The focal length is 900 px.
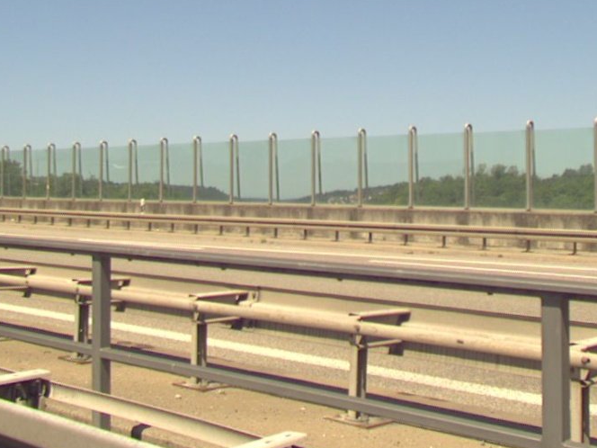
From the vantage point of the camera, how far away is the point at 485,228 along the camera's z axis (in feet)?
85.7

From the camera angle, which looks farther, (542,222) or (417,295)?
(542,222)

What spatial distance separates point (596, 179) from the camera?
24084 millimetres

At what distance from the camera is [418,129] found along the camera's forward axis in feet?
91.0

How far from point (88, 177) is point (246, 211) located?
402 inches

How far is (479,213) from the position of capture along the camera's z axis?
26.3 metres

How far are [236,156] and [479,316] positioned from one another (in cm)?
2237

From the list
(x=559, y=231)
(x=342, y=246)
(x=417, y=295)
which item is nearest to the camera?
(x=417, y=295)

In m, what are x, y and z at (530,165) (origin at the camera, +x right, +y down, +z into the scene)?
(6.55, -1.63, 25.24)

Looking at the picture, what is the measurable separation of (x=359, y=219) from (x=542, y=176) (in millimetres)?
6380

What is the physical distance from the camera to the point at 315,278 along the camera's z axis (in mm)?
16866

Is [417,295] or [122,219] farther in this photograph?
[122,219]

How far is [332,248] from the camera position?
90.7 ft

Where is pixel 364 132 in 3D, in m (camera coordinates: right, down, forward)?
(2.15, -2.91, 29.08)

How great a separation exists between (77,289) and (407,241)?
21.8 meters

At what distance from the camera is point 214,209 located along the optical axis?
33.6m

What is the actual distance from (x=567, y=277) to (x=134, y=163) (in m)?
22.6

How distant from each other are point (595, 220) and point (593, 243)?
1.42m

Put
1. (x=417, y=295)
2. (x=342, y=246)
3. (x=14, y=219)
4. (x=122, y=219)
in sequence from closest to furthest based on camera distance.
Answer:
(x=417, y=295), (x=342, y=246), (x=122, y=219), (x=14, y=219)

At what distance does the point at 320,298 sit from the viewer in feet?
42.8

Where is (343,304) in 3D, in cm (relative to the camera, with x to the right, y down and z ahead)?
(61, 105, 1225)

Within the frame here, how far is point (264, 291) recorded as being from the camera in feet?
45.9
